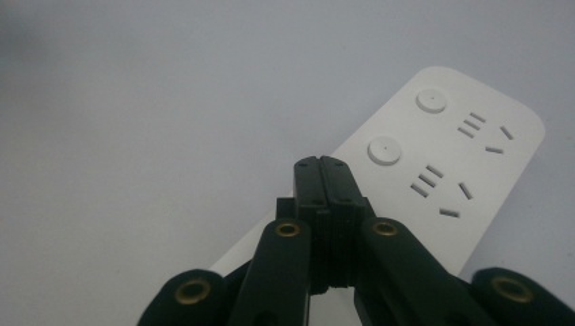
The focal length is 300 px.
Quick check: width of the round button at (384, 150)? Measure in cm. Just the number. 1.4
